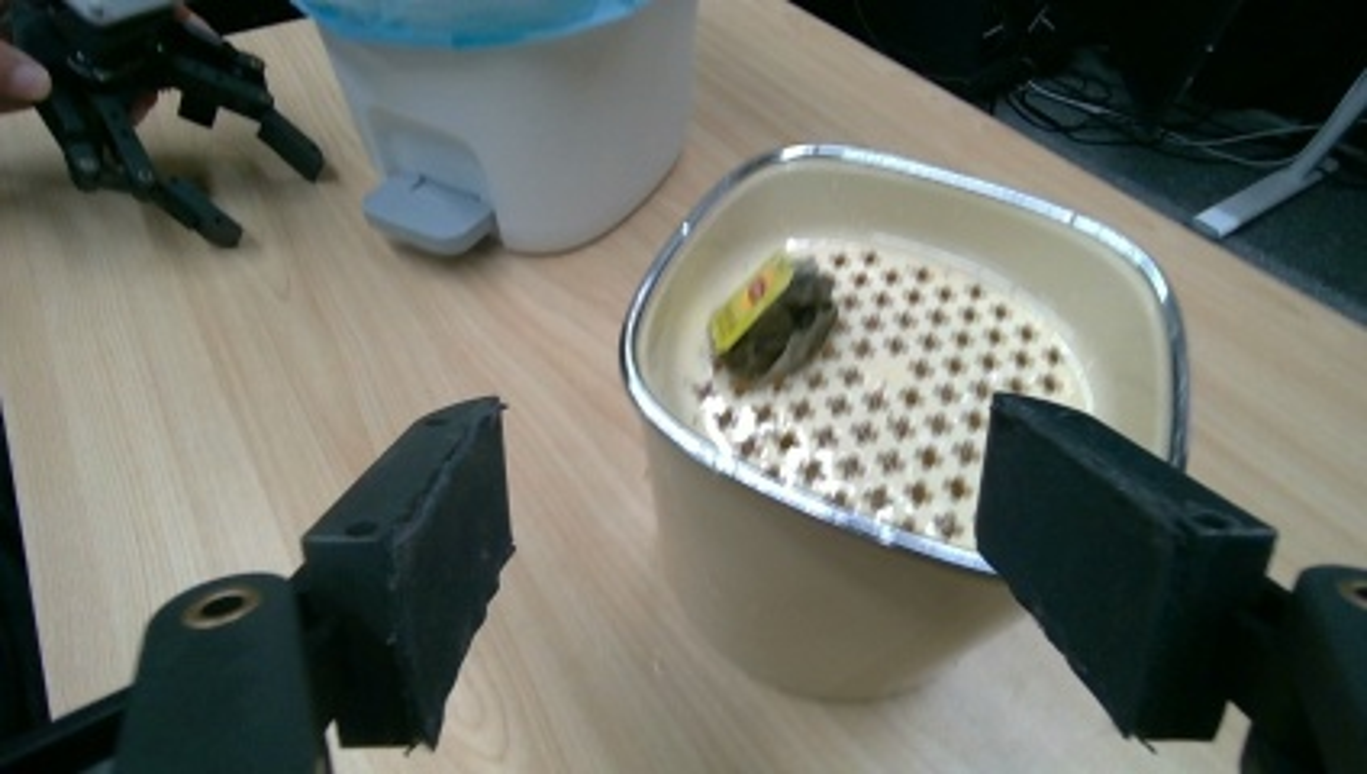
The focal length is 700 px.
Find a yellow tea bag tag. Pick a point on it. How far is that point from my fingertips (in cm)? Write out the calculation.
Where the fingertips would meet: pixel (737, 427), depth ≈ 11.2 cm
Yellow tea bag tag: pixel (752, 298), depth ≈ 20.8 cm
Forward = object depth - fingertip depth = 20.8 - 11.2 = 9.6 cm
Right of the fingertips ≈ 1.2 cm
Down from the fingertips ≈ -3.3 cm
Total distance = √(forward² + right² + down²) = √(9.6² + 1.2² + (-3.3)²) = 10.2 cm
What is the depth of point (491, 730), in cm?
24.1
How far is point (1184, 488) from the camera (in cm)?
7.1
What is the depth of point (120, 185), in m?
0.355
